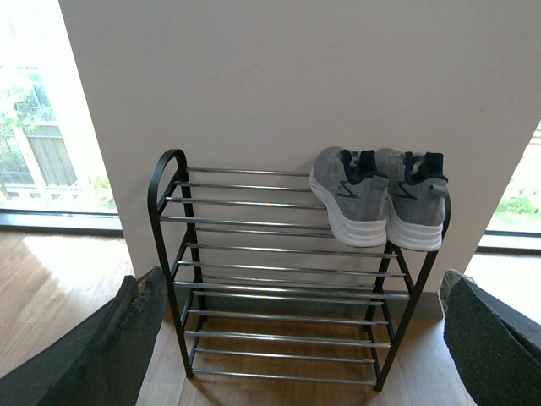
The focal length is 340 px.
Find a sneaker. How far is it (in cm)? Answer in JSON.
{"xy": [352, 190], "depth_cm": 48.3}
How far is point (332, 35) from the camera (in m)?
0.546
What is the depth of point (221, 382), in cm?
80.8
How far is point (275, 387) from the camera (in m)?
0.801
